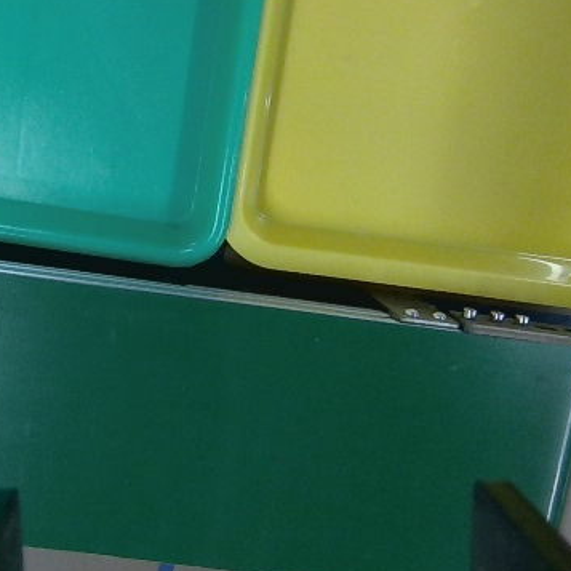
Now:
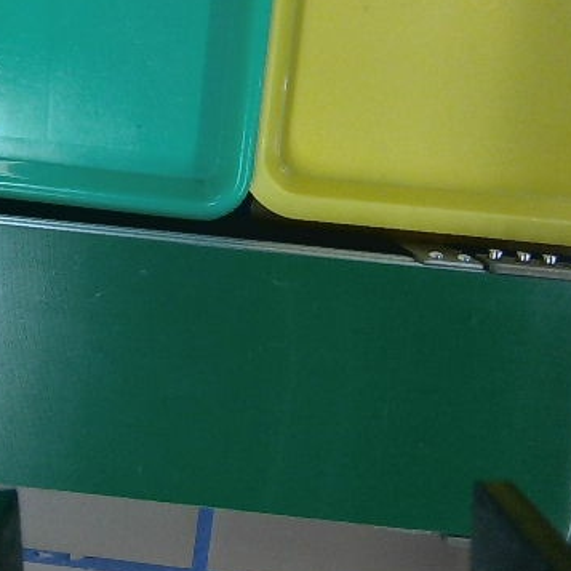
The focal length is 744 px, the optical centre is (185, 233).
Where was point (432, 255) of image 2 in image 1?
[408, 312]
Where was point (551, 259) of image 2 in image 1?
[523, 320]
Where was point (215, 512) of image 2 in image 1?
[174, 568]
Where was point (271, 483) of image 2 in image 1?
[238, 540]
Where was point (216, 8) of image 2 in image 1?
[197, 51]
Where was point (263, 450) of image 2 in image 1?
[231, 506]
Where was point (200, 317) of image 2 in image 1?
[173, 370]
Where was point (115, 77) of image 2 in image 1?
[91, 115]
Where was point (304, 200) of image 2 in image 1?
[281, 250]
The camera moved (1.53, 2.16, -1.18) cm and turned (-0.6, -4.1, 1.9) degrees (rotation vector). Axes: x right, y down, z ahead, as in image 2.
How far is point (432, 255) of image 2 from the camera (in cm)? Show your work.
Match in image 1: (408, 312)
Lens distortion: small
With the camera's turn undone = (408, 312) rotated by (0.6, 4.1, -1.9) degrees = (470, 297)
Shift in y = 297 - 255 = 42 px
Pixels from centre = 297 - 233 = 64 px
Depth = (focal length * move down - pixels from centre * move ahead) / shift = (744 * 2.16 - 64 * (-1.18)) / 42 = (1607.04 - (-75.52)) / 42 = 1682.56 / 42 = 40.1 cm
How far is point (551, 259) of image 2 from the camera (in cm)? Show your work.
Match in image 1: (523, 320)
Lens distortion: small
With the camera's turn undone = (523, 320) rotated by (0.6, 4.1, -1.9) degrees = (592, 303)
Shift in y = 303 - 259 = 44 px
Pixels from centre = 303 - 233 = 70 px
Depth = (focal length * move down - pixels from centre * move ahead) / shift = (744 * 2.16 - 70 * (-1.18)) / 44 = (1607.04 - (-82.6)) / 44 = 1689.64 / 44 = 38.4 cm
